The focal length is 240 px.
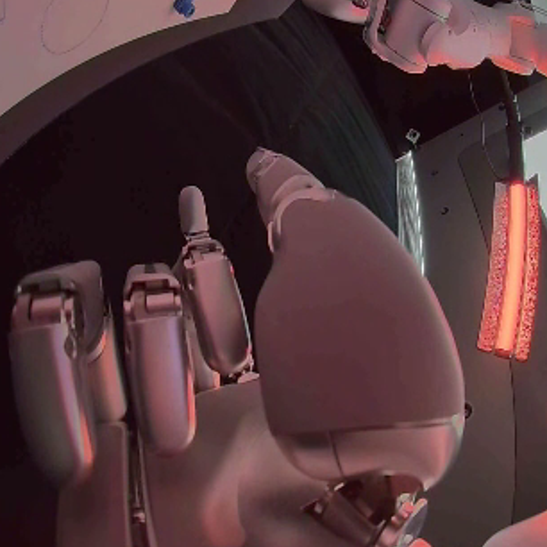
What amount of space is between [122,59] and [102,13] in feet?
0.346

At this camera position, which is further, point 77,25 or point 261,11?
point 261,11

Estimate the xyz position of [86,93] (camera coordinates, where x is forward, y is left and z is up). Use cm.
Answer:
(19.9, 22.3, 16.7)

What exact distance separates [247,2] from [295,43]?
144.3 cm

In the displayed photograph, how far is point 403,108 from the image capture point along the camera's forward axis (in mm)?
2311

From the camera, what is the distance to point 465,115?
6.824 ft

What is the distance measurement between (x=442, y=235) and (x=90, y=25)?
2.330 meters

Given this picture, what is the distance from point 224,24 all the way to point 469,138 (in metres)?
2.865

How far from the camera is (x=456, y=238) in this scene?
1676 mm

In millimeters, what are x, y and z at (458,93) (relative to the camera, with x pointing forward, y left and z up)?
(1978, -2159, 1565)

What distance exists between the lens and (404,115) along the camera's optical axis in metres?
2.351

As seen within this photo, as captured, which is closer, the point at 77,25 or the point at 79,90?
the point at 77,25

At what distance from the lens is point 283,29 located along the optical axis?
131.2 centimetres

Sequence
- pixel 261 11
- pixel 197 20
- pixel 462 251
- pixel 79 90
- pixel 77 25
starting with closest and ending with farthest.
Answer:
pixel 77 25
pixel 79 90
pixel 197 20
pixel 261 11
pixel 462 251

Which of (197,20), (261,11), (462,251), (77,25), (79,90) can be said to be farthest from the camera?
(462,251)

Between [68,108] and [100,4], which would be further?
[68,108]

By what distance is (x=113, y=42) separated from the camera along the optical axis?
167mm

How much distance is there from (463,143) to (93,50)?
3067 mm

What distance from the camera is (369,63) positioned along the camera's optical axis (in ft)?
6.994

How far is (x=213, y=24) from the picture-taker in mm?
337

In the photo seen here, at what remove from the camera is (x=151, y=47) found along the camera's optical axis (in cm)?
24.7

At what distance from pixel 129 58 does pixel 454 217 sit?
2.375 metres

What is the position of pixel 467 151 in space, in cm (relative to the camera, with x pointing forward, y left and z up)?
(193.9, -206.9, 96.5)
